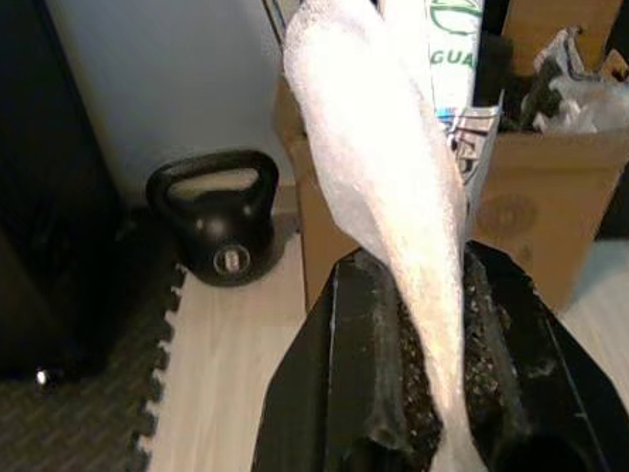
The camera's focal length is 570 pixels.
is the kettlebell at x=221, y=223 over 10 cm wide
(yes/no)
Yes.
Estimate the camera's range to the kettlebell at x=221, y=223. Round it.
91 cm.
